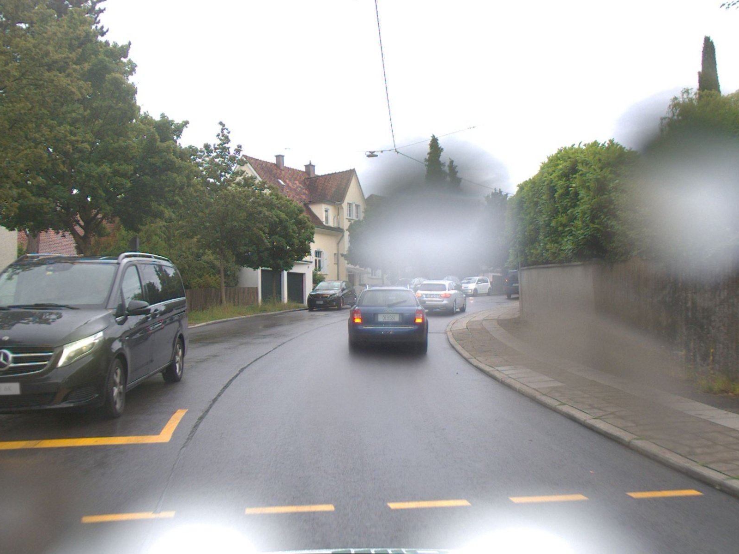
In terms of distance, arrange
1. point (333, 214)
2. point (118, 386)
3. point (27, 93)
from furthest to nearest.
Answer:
point (333, 214) → point (27, 93) → point (118, 386)

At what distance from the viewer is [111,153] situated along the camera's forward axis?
1985 cm

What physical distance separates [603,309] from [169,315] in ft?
27.1

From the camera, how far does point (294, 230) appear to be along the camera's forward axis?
37.1m

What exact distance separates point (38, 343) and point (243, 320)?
23327mm

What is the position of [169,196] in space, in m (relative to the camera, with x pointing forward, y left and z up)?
(23.88, 6.44, 2.47)

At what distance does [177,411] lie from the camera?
28.8 feet

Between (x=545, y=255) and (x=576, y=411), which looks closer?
(x=576, y=411)

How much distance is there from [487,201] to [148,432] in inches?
2445

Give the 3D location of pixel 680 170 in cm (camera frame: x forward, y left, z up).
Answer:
(1051, -433, 142)

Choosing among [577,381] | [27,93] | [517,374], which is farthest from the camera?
[27,93]

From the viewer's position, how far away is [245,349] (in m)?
17.4

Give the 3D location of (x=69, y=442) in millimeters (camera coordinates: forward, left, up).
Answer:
(7176, 2910, -1528)

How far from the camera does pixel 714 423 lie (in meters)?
7.79

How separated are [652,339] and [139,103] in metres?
14.5

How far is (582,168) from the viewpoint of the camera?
46.8 feet

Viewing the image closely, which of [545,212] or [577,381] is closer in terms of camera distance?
[577,381]

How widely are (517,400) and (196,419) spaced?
14.2ft

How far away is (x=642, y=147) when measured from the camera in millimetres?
14167

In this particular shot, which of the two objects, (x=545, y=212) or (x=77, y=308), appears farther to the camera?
(x=545, y=212)

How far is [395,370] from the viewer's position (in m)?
13.2

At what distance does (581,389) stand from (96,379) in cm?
627

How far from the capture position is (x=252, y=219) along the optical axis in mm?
32758
